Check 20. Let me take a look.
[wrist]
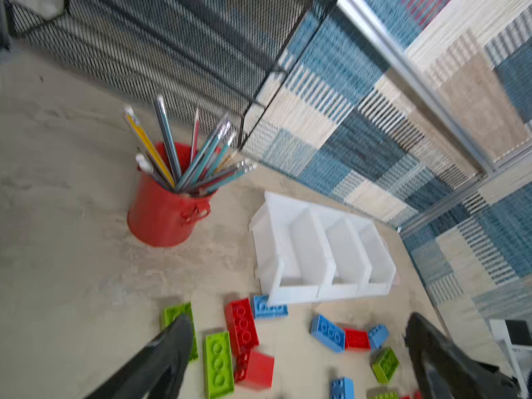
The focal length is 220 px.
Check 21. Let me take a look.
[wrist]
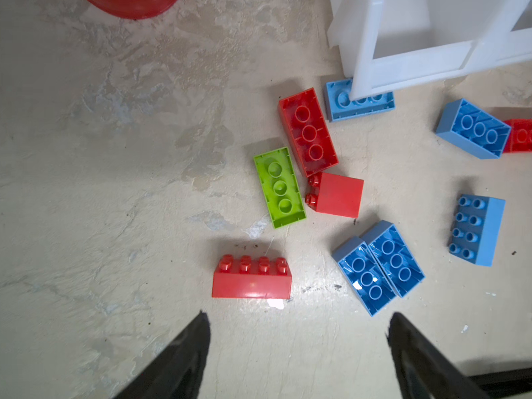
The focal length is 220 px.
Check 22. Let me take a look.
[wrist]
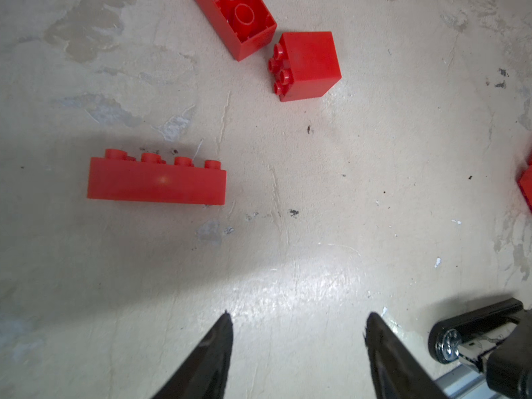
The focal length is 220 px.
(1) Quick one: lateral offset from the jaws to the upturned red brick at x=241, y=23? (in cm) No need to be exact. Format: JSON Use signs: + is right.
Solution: {"right_cm": -4}
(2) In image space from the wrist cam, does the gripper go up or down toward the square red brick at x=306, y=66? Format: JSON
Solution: {"estimate": "up"}
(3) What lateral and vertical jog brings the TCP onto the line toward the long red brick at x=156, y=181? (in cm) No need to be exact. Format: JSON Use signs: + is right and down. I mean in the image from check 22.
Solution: {"right_cm": -7, "down_cm": -4}
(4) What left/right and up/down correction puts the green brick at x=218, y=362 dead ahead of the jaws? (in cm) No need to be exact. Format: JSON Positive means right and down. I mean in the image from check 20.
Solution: {"right_cm": -10, "down_cm": 22}
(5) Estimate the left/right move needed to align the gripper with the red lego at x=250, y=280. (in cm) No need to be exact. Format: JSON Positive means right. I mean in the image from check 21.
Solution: {"right_cm": -4}
